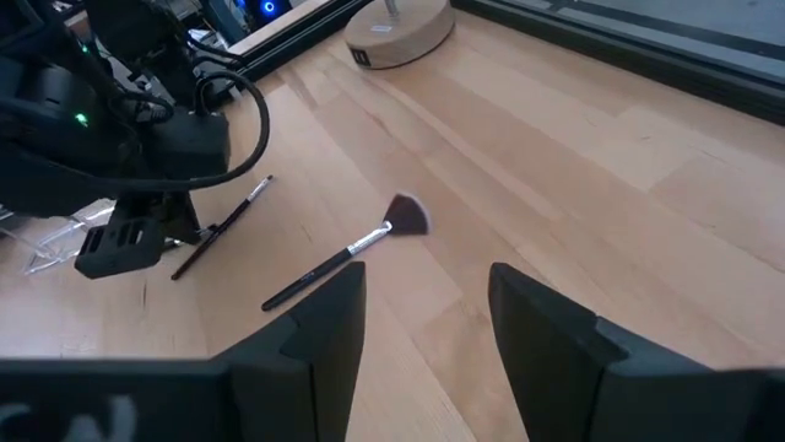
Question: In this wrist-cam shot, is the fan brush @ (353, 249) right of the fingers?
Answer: No.

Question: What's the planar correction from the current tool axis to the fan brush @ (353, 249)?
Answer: Go 4.0 cm to the left and 7.9 cm down.

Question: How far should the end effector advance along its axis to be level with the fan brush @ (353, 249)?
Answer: I'd say 20.1 cm.

